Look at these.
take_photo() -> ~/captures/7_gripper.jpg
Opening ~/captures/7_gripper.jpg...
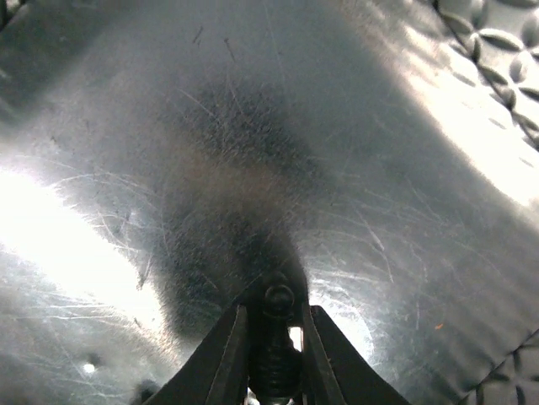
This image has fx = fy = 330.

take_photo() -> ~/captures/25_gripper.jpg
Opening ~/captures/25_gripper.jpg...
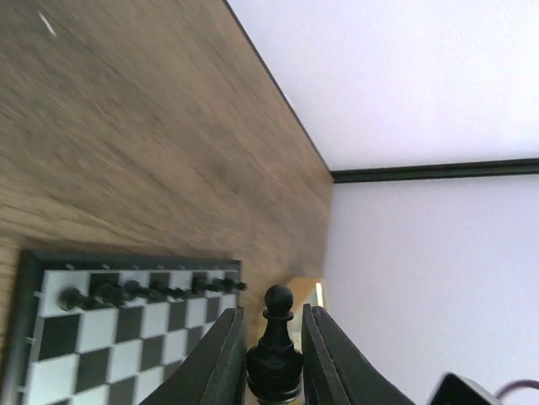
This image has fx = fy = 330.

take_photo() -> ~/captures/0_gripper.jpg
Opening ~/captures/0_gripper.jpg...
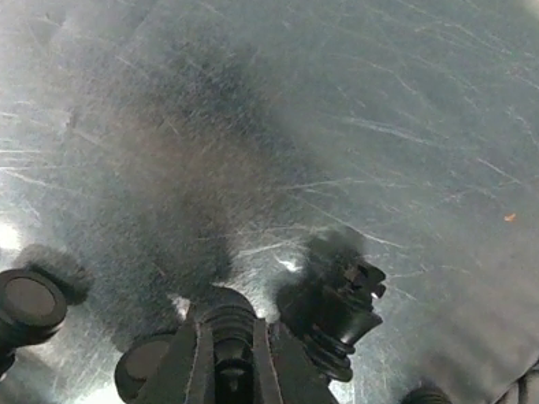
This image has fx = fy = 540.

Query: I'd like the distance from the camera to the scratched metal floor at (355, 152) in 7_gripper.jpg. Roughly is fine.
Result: 9 cm.
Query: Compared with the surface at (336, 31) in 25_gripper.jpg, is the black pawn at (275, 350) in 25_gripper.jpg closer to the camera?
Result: Yes.
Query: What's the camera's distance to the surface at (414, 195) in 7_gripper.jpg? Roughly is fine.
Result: 10 cm.
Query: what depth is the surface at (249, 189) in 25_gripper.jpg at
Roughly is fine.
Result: 53 cm.
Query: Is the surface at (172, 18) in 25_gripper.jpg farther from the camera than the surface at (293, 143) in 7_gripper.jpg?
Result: Yes.
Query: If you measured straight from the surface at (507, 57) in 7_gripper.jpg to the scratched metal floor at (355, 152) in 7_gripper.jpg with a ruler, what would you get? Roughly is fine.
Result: 4 cm.
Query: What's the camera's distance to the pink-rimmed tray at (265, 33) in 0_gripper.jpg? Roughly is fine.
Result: 10 cm.
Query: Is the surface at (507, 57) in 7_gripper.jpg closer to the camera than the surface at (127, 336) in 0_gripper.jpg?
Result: Yes.
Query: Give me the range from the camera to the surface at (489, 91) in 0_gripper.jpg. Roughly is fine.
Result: 11 cm.
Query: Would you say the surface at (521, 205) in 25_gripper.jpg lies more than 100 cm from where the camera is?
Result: No.
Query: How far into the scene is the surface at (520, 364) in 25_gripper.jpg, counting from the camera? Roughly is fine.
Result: 65 cm.
